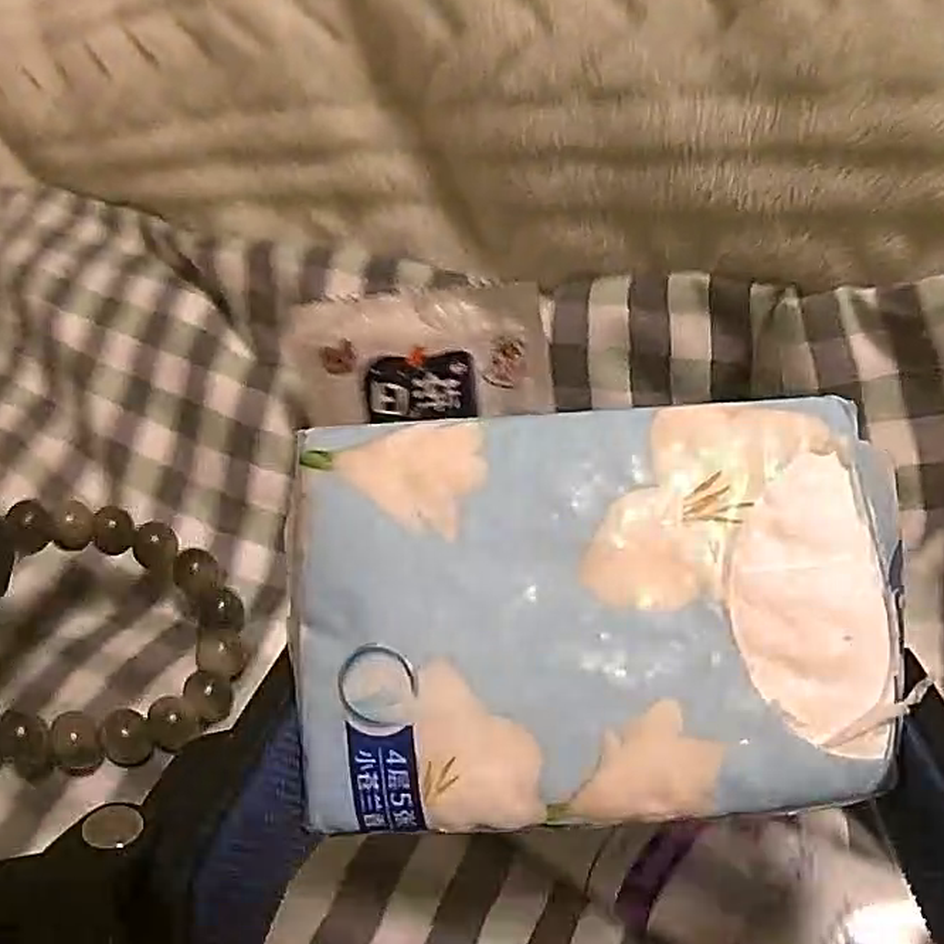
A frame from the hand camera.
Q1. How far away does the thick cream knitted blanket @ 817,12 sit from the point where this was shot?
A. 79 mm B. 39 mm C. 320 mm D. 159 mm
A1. D

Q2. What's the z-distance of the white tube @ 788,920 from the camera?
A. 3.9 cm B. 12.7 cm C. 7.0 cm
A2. B

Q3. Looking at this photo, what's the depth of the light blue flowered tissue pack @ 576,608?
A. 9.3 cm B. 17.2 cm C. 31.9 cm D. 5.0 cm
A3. A

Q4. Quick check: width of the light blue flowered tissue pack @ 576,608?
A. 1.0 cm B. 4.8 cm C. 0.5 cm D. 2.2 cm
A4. B

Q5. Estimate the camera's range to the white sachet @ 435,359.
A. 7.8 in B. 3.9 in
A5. A

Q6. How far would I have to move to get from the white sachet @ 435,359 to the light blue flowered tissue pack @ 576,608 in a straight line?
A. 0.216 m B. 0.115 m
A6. B

